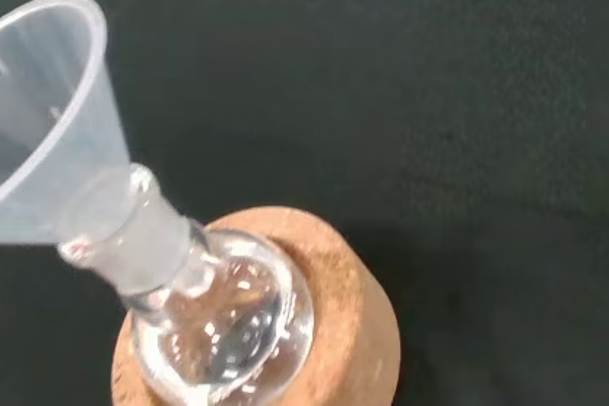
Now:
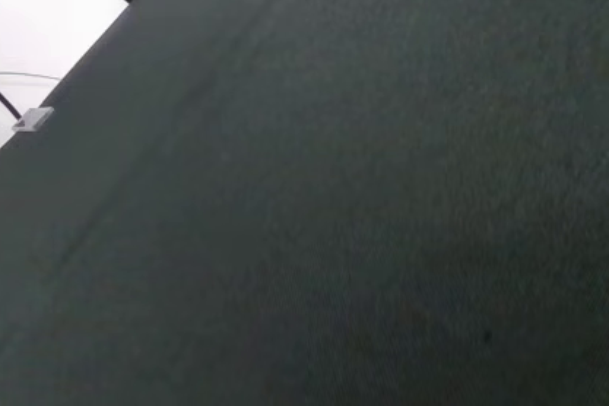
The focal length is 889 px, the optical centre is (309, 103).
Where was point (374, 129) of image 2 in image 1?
[344, 1]
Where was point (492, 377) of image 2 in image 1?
[456, 159]
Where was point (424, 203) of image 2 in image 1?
[394, 57]
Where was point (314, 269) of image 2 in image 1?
[314, 93]
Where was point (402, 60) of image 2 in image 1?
out of view
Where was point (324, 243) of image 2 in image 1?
[318, 77]
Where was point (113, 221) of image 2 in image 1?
hidden
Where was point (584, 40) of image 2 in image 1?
out of view
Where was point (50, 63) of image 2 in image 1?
out of view
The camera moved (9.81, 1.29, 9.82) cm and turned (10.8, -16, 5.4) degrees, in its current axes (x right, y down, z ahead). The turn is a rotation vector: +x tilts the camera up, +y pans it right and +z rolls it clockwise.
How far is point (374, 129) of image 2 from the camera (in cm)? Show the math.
In image 1: (344, 1)
Lens distortion: small
Corrected for the turn = (344, 1) rotated by (-10.8, 16, -5.4) degrees = (600, 154)
Parallax in x = 600 - 374 = 226 px
Pixels from centre = 600 - 309 = 291 px
Depth = (focal length · move right - pixels from centre · move ahead) / parallax = (889 · 9.81 - 291 · 9.82) / 226 = (8721.09 - 2857.62) / 226 = 5863.47 / 226 = 25.9 cm
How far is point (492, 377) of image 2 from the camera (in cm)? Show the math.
In image 1: (456, 159)
Lens distortion: small
Corrected for the turn = (456, 159) rotated by (-10.8, 16, -5.4) degrees = (755, 317)
Parallax in x = 755 - 492 = 263 px
Pixels from centre = 755 - 309 = 446 px
Depth = (focal length · move right - pixels from centre · move ahead) / parallax = (889 · 9.81 - 446 · 9.82) / 263 = (8721.09 - 4379.72) / 263 = 4341.37 / 263 = 16.5 cm
